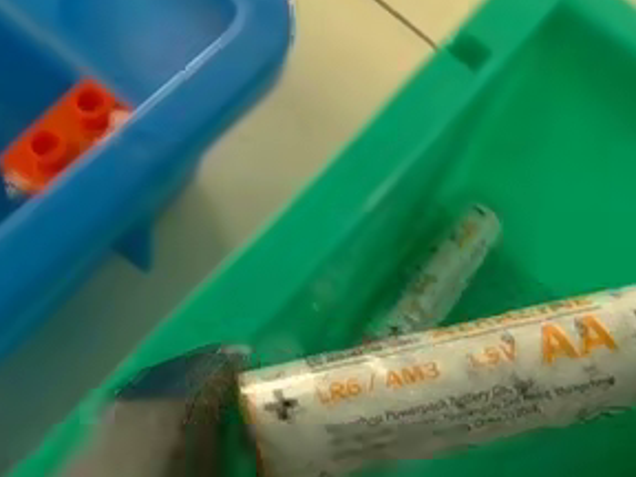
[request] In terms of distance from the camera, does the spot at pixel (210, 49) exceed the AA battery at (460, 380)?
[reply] yep
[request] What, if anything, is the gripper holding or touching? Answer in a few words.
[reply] A white AA battery
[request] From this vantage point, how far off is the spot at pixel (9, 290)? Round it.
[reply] 14 cm
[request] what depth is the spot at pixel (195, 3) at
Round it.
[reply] 18 cm
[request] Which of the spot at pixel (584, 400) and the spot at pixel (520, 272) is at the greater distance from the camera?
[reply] the spot at pixel (520, 272)
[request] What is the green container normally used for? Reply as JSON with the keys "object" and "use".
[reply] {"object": "green container", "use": "holding or sorting small items"}
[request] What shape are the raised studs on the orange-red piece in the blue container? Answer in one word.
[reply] Round
